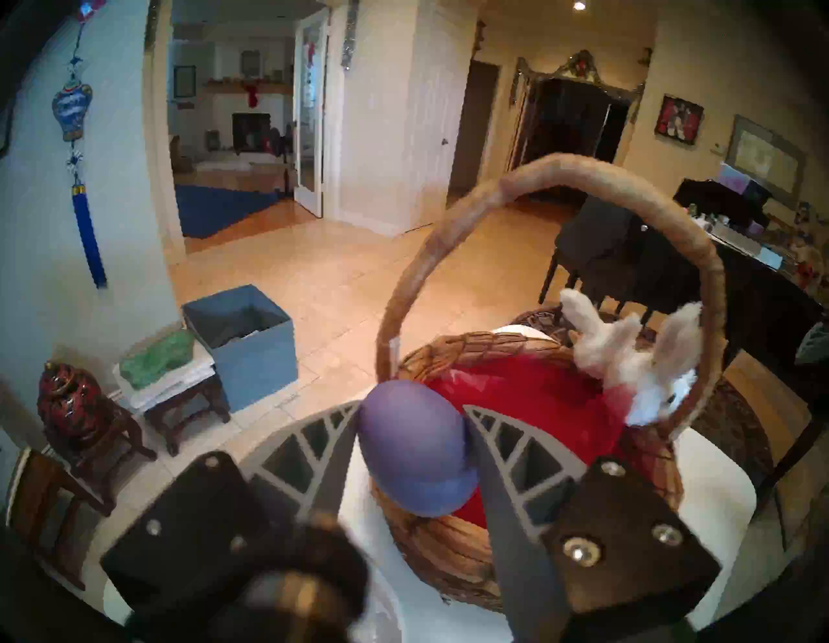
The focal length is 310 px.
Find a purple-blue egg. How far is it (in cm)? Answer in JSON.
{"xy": [413, 434], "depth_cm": 11.0}
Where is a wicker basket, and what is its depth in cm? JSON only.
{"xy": [447, 550], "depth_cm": 14.5}
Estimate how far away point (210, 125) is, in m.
4.61
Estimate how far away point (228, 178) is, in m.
4.30
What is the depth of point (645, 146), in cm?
222.7
